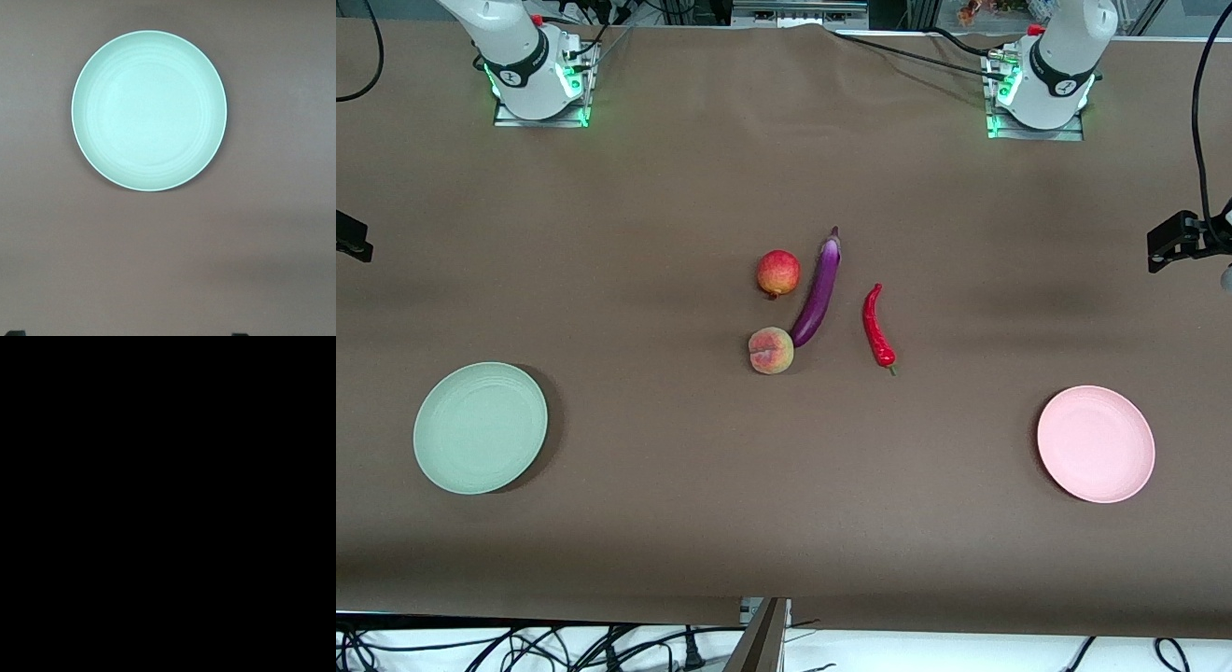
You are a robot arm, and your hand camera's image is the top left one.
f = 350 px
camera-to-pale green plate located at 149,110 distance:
52.1 cm
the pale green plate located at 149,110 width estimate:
22.8 cm
